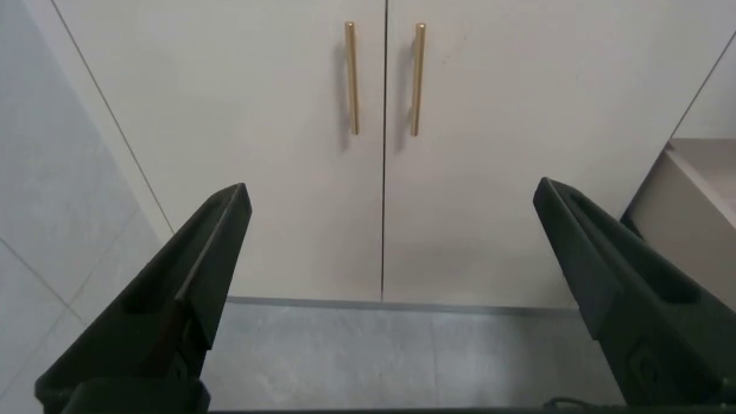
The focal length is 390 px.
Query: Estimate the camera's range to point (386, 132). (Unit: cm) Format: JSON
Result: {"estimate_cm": 53.9}
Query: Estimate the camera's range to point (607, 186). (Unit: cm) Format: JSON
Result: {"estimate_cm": 59.1}
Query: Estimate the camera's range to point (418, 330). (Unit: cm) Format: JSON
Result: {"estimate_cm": 89.3}
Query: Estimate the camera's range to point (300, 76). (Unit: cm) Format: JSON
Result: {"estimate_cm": 48.7}
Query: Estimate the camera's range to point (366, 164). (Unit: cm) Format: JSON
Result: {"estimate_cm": 57.8}
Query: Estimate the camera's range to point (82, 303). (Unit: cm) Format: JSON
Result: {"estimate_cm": 54.1}
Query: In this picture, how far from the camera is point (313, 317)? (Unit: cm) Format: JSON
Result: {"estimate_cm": 91.3}
